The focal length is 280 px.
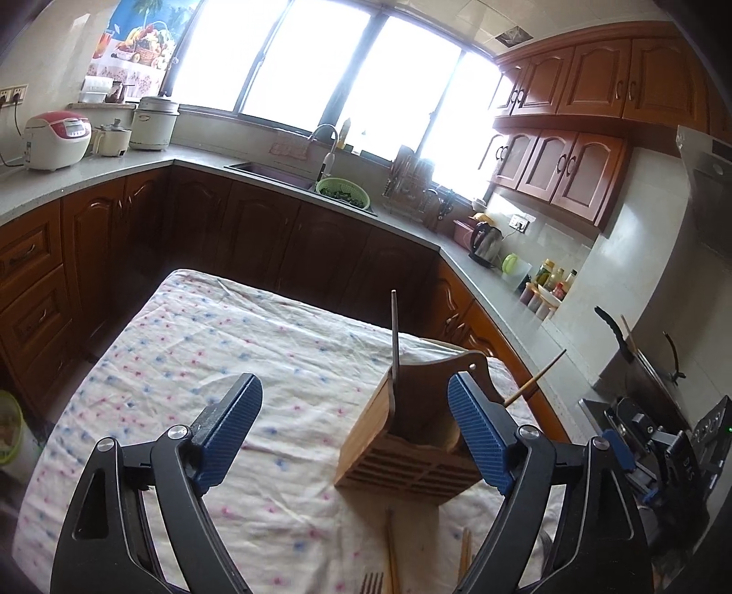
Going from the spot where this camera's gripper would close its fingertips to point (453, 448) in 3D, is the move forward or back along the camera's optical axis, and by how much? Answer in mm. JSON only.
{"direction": "forward", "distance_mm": 77}

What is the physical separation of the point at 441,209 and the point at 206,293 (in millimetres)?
1508

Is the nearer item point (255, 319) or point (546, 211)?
point (255, 319)

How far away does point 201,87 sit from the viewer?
140.3cm

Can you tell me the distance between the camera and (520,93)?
1072 millimetres

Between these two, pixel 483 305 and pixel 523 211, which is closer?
pixel 483 305

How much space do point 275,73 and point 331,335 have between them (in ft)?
6.451

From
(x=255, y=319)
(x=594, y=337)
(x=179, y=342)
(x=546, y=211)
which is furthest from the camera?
(x=546, y=211)

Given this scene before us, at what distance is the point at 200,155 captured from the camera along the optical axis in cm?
128.4

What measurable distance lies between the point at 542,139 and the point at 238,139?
1.795 m

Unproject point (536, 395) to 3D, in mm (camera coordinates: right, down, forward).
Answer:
(466, 243, 575)

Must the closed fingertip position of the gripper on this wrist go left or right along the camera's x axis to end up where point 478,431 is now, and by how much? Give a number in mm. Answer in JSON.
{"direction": "right", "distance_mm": 44}

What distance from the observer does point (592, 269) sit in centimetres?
75.2

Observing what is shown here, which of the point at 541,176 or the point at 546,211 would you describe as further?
the point at 546,211

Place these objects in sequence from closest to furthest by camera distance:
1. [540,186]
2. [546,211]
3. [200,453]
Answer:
[200,453] → [540,186] → [546,211]

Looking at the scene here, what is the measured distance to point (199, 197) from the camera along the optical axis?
3.792 ft

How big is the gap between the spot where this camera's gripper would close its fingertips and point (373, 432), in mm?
120

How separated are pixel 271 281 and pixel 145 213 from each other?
74.3 centimetres

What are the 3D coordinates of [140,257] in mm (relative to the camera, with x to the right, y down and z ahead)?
(-1038, -211, 1088)

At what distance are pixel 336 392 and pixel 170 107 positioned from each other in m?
1.597

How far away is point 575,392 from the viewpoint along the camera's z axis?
555 millimetres

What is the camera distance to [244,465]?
0.784 feet

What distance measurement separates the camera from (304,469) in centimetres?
26.2

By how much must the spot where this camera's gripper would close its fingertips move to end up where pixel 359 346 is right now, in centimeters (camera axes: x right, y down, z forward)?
(1.2, 4.5, 35.7)

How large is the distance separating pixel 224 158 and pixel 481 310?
1550 millimetres

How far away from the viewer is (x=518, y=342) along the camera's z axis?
0.694 m

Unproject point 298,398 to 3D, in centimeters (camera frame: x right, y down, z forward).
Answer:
(-6.9, 12.8, 34.8)
